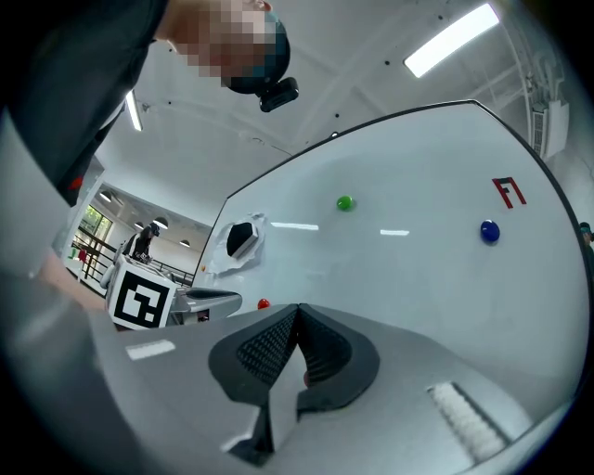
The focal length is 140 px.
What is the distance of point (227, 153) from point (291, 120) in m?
1.597

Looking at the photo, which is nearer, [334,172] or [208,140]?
[334,172]

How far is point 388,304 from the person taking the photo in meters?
0.147

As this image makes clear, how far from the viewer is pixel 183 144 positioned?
239.4 centimetres

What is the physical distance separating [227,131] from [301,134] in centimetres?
143.0

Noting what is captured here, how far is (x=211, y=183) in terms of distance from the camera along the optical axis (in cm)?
297.0

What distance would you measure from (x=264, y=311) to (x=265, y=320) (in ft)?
0.043

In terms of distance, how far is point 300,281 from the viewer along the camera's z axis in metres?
0.242

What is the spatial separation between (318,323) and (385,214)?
0.639 feet

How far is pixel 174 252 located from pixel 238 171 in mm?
3481

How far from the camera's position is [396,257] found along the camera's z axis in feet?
0.544

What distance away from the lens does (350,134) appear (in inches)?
14.04

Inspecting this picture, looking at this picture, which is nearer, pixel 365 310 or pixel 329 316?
pixel 329 316

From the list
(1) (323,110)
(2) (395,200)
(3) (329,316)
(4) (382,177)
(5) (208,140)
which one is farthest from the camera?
(5) (208,140)

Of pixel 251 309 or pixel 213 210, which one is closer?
pixel 251 309

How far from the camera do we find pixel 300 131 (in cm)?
211.8

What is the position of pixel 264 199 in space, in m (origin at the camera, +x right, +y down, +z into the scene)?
(-0.121, -0.119, 0.472)

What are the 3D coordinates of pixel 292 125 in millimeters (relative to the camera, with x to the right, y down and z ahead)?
(-117, -1871, 2058)

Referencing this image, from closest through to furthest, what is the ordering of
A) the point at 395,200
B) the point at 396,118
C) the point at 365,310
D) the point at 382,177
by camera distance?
the point at 365,310
the point at 395,200
the point at 382,177
the point at 396,118

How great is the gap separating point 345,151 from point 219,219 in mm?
711

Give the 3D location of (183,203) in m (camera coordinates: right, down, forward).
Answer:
(-2.628, -0.688, 2.591)

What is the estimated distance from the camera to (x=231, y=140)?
2.356m

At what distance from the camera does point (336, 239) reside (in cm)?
23.7
